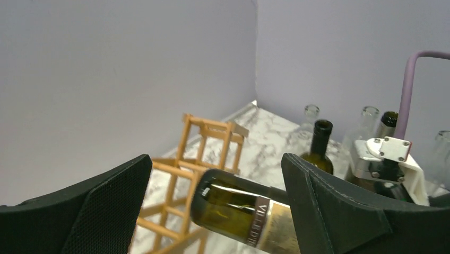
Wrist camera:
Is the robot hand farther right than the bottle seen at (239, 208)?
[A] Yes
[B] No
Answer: [B] No
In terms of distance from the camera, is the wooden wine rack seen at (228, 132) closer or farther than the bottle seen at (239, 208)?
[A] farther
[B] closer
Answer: [A] farther
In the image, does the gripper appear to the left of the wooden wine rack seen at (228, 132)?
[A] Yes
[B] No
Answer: [A] Yes
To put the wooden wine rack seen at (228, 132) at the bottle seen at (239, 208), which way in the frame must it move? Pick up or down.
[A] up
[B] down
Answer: [B] down
